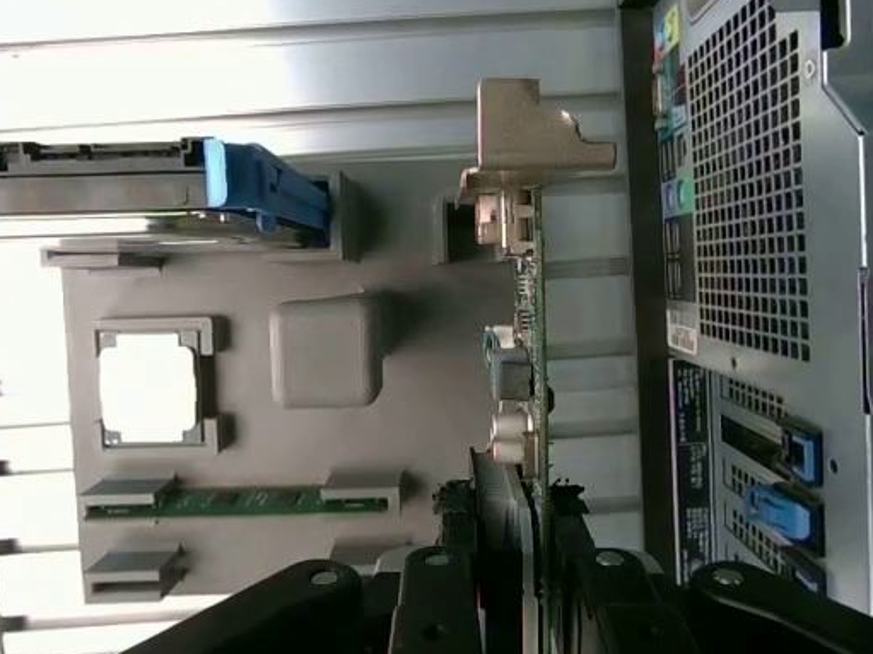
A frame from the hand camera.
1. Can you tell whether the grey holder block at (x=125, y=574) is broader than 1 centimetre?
yes
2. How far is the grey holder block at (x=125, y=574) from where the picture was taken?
That's 30.2 centimetres.
